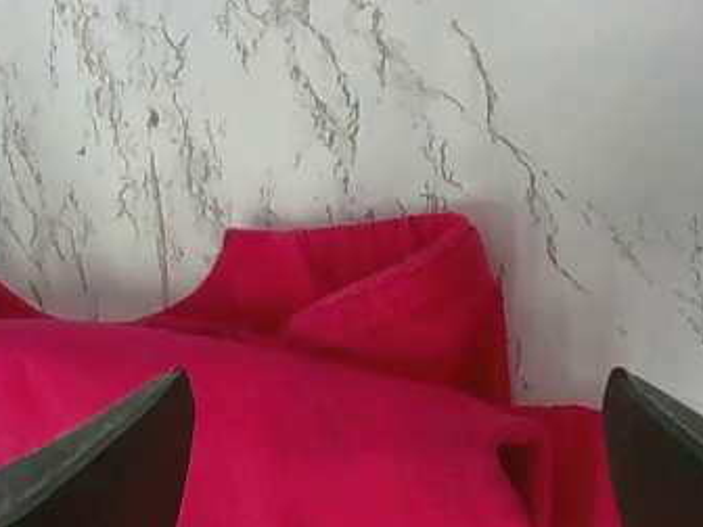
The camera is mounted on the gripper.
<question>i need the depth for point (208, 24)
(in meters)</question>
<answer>Approx. 0.241 m.</answer>
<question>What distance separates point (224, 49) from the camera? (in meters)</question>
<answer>Approx. 0.238 m.</answer>
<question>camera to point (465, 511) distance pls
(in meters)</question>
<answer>Approx. 0.165 m.</answer>
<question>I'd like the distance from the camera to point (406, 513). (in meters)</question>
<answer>Approx. 0.173 m.</answer>
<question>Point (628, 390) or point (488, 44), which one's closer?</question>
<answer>Point (628, 390).</answer>
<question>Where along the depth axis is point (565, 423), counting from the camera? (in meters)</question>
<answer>Approx. 0.175 m.</answer>
